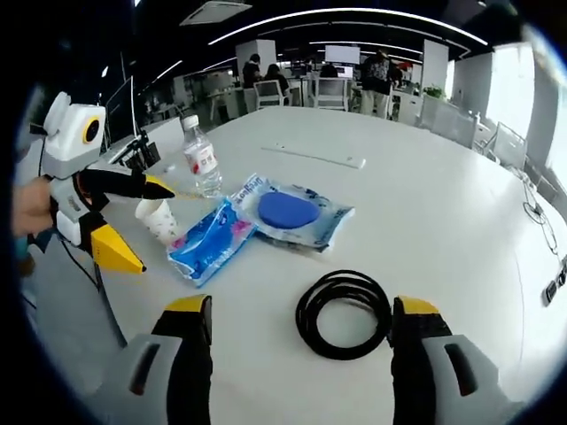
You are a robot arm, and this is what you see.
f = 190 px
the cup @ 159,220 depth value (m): 0.24
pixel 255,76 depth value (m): 2.50
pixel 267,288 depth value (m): 0.22
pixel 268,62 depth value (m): 3.02
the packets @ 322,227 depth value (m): 0.28
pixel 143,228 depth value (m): 0.31
